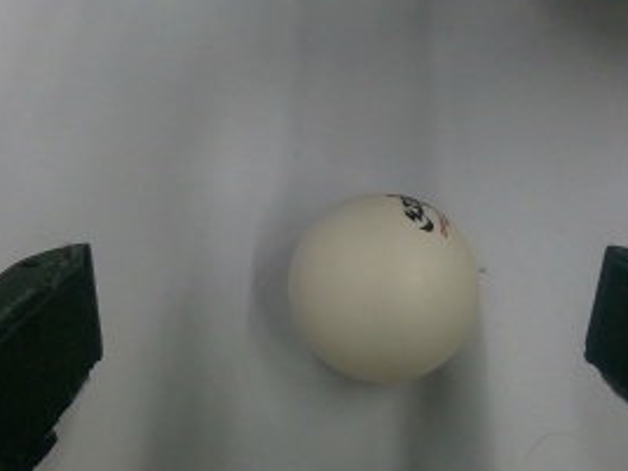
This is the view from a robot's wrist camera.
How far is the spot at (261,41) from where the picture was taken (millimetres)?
163 millimetres
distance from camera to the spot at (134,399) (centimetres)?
11.9 centimetres
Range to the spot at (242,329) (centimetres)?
12.8 centimetres
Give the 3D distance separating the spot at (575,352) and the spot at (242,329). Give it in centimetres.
8.4 centimetres
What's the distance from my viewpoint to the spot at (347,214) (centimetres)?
10.3 centimetres
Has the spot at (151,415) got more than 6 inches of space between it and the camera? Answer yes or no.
no
